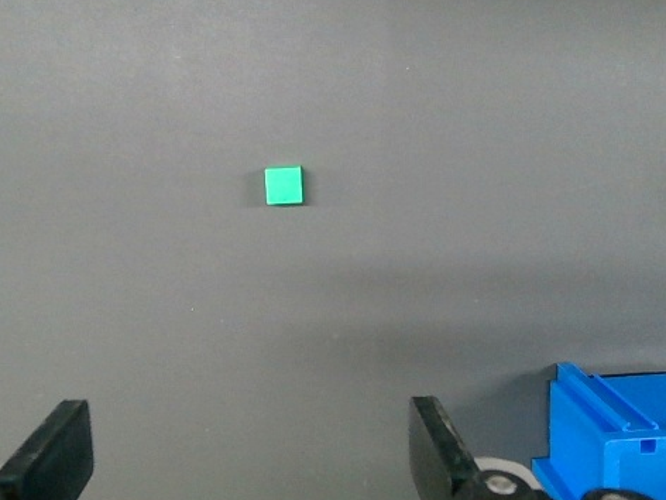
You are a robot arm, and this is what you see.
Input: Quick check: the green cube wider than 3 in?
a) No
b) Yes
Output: a
